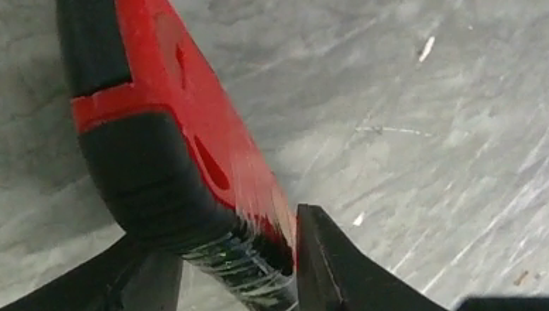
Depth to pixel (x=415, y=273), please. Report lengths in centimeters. That's 27.7 centimeters.
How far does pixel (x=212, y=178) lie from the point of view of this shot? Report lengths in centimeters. It's 9.7 centimeters away.
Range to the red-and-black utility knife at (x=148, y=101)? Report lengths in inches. Approximately 3.4 inches.
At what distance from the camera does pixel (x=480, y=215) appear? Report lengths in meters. Maybe 0.281 meters.
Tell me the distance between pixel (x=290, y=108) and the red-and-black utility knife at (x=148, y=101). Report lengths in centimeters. About 7.9 centimeters apart.
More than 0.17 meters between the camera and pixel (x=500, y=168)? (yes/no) yes
